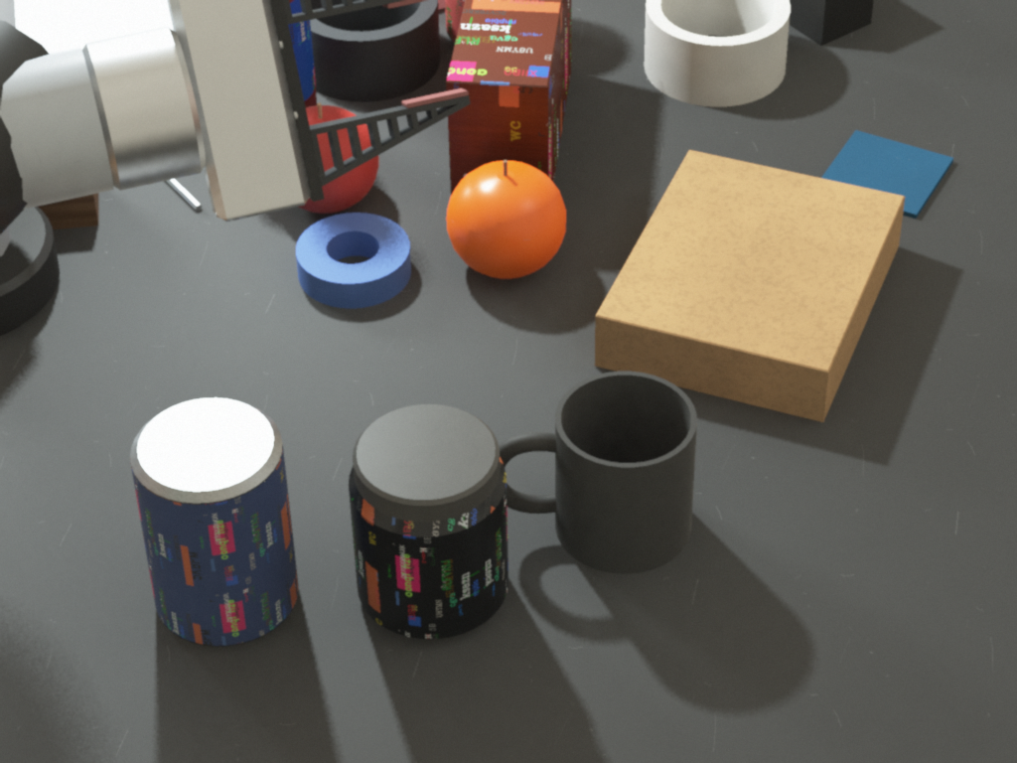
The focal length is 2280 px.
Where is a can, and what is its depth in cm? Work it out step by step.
Position in the image: (216, 521)
Edges: (197, 399), (238, 644)
Apparent span = √((238 - 197)² + (644 - 399)²) = 248 px
Actual span ≈ 12.6 cm
Distance = focal length · actual span / apparent span = 2280 · 12.6 / 248 = 115.8 cm
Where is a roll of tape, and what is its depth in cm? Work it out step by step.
Position in the image: (358, 277)
Edges: (297, 264), (409, 257)
Apparent span = √((409 - 297)² + (264 - 257)²) = 112 px
Actual span ≈ 6.7 cm
Distance = focal length · actual span / apparent span = 2280 · 6.7 / 112 = 136.4 cm
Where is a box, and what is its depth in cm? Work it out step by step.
Position in the image: (751, 284)
Edges: (631, 252), (870, 311)
Apparent span = √((870 - 631)² + (311 - 252)²) = 246 px
Actual span ≈ 14.2 cm
Distance = focal length · actual span / apparent span = 2280 · 14.2 / 246 = 131.6 cm
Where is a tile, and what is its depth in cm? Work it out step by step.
Position in the image: (890, 169)
Edges: (843, 148), (935, 189)
Apparent span = √((935 - 843)² + (189 - 148)²) = 101 px
Actual span ≈ 6.7 cm
Distance = focal length · actual span / apparent span = 2280 · 6.7 / 101 = 151.2 cm
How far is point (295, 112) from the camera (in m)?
1.084
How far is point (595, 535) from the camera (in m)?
1.174
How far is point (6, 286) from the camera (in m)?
1.319
